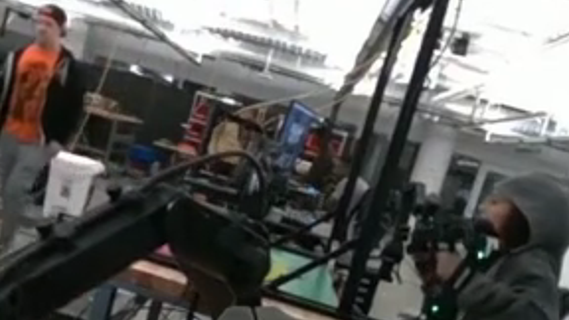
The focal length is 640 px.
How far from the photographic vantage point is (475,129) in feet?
17.494

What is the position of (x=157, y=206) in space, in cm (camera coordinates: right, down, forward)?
(-9.5, 3.4, 46.6)

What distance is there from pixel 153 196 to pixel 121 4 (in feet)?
17.086

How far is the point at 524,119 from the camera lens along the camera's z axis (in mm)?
5265

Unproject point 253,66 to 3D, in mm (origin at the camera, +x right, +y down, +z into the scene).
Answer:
(-277, -770, 5451)

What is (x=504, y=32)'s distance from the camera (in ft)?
17.104

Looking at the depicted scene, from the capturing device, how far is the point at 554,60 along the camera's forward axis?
5.189 metres

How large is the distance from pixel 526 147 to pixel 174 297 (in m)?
4.246

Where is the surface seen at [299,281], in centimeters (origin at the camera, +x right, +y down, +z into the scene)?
(4.2, 39.0, 204.5)

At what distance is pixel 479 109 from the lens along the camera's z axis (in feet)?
17.363

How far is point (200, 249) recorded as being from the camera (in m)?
0.496

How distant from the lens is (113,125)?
5.494m

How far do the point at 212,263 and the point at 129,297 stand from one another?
180.4 centimetres

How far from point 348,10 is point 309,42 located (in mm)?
387

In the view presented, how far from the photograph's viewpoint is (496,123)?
17.301 feet

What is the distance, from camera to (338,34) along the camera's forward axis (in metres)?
5.380
